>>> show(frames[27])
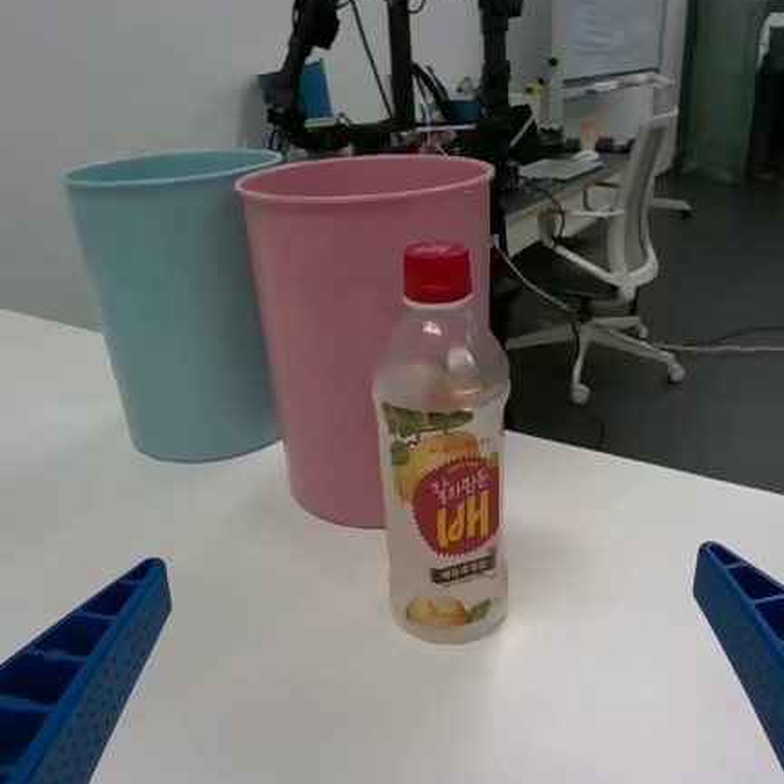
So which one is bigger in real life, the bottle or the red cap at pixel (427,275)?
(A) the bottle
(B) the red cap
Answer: A
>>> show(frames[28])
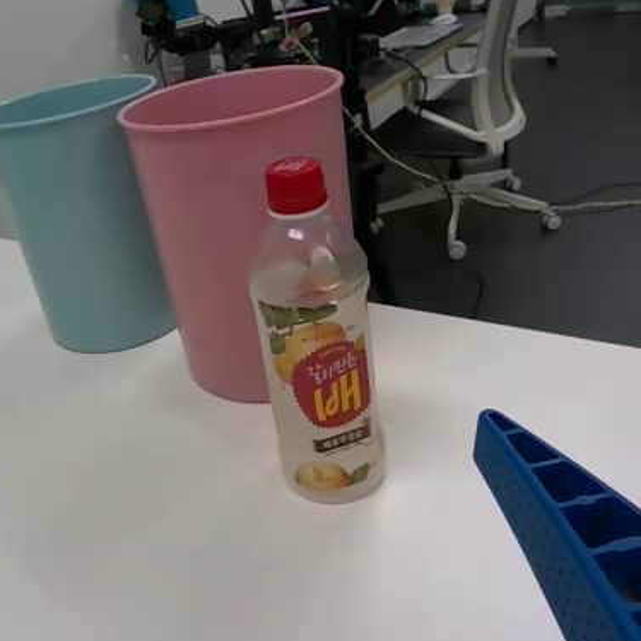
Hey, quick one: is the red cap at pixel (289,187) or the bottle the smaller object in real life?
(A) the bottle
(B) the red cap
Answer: B
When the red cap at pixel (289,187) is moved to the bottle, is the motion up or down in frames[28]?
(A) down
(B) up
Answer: A
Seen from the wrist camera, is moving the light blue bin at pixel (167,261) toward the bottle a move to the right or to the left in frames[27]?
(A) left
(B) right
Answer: B
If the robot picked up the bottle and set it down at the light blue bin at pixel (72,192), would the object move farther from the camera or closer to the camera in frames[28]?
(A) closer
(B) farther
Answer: B
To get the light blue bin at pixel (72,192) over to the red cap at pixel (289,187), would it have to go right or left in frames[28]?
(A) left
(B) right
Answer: B
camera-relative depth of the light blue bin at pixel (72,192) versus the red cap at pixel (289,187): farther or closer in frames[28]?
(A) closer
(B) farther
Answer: B
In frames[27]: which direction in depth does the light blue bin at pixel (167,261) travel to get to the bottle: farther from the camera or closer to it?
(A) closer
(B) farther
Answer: A
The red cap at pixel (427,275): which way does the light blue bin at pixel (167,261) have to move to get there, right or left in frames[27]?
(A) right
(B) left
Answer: A
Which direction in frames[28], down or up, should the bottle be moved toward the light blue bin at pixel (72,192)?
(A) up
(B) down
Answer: A
